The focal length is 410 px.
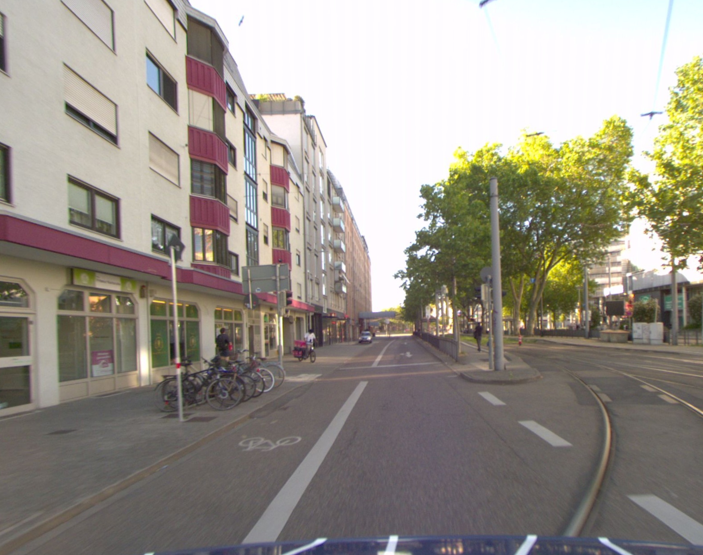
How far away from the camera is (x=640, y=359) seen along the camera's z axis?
19.5 meters

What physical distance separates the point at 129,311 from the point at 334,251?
41353 millimetres

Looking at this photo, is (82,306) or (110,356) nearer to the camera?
(82,306)

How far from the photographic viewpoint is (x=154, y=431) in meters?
7.44

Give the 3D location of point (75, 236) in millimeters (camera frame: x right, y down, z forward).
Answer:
(-6900, -939, 11445)

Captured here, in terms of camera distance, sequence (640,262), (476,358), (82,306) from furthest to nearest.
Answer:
(640,262) → (476,358) → (82,306)

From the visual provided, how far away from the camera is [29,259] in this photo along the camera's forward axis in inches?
366

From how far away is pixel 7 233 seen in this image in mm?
8167

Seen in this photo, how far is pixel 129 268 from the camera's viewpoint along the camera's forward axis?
11311 mm

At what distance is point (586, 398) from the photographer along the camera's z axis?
932cm

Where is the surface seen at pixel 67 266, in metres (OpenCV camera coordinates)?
(-6.43, -0.16, 10.30)

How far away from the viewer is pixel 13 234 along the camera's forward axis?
8288mm

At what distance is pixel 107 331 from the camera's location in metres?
13.5

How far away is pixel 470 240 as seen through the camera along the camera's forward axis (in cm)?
1905

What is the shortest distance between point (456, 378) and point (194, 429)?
9.67 m

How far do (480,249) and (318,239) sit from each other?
1026 inches

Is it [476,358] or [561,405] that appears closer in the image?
[561,405]

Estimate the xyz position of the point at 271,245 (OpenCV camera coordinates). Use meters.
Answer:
(-4.95, -1.88, 27.52)

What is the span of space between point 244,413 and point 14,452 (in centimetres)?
365

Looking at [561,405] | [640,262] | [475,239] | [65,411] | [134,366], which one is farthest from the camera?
[640,262]

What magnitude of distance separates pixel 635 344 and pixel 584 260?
13.0 meters

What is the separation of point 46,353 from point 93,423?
2819 mm

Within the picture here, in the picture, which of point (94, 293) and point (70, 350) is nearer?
point (94, 293)
